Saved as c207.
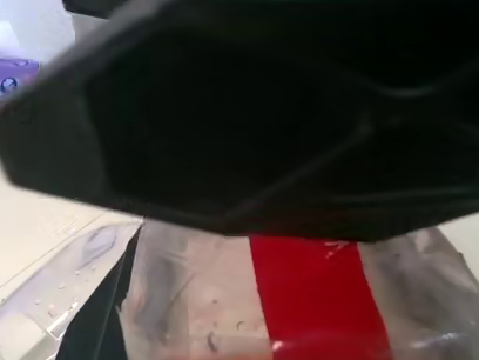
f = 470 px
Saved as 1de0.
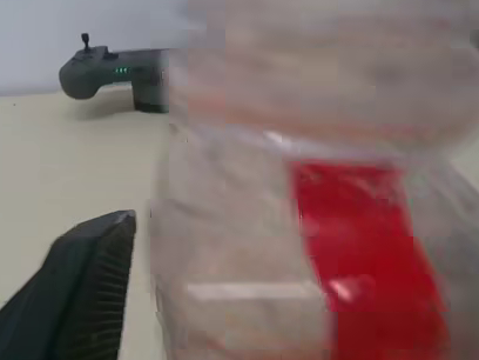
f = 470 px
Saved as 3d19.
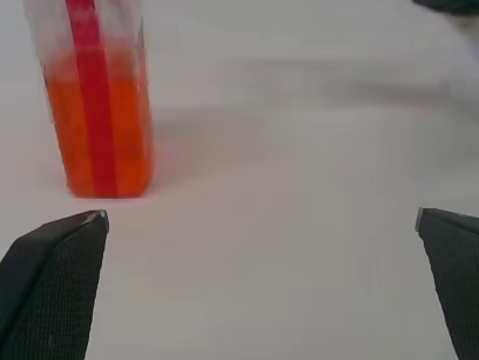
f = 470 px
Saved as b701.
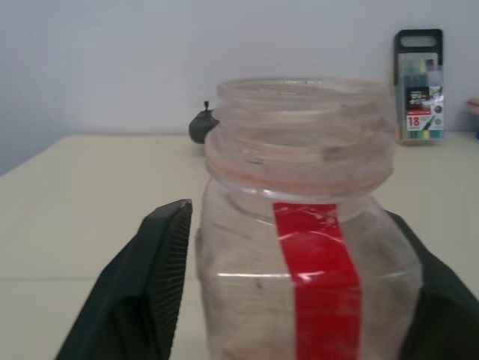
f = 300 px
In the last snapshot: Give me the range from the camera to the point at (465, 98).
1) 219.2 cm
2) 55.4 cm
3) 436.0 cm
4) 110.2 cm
2)
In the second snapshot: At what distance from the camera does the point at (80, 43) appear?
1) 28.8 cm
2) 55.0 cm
2)
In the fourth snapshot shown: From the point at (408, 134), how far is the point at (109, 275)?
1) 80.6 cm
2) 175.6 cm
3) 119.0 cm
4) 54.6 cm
4)
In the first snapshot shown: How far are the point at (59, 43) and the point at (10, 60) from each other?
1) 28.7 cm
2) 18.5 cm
2)
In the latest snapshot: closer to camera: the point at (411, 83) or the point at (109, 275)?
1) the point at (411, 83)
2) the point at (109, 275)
2)
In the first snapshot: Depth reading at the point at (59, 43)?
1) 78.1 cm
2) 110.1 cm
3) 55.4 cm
1)
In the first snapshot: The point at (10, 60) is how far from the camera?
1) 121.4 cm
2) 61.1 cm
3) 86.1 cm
2)
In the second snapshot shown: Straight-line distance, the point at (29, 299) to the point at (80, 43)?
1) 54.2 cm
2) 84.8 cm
1)
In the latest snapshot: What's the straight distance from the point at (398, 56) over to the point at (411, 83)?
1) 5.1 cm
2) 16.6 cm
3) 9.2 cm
1)
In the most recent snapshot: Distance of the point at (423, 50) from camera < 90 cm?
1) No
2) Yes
2)
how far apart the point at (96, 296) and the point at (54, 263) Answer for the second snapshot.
0.8 cm
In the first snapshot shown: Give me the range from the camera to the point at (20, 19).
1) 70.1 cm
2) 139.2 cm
1)
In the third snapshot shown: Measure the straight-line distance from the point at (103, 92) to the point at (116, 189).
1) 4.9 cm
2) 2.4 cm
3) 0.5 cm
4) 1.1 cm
1)
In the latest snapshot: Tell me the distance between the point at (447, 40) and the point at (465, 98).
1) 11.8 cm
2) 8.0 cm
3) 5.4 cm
1)
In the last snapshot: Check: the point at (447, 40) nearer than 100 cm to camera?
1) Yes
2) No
1)
